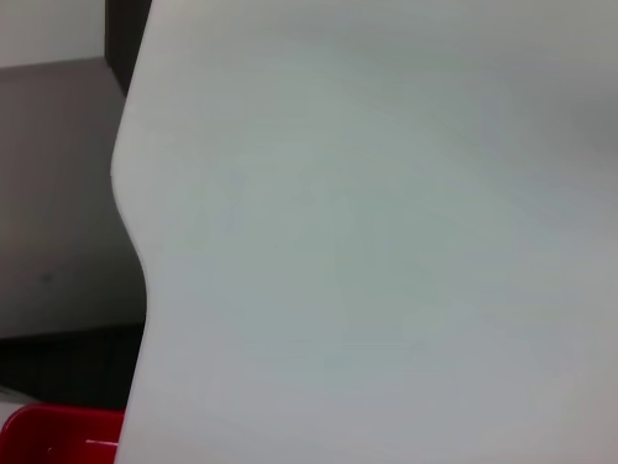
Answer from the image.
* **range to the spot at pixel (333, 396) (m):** 0.215
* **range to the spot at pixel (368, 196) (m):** 0.242
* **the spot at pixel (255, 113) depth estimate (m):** 0.261
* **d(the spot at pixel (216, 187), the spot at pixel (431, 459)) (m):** 0.110
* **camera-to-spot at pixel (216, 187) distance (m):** 0.250
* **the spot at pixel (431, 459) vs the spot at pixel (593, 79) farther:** spot at pixel (593, 79)
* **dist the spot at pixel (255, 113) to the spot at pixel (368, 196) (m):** 0.052
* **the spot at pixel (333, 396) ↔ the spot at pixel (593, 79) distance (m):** 0.139
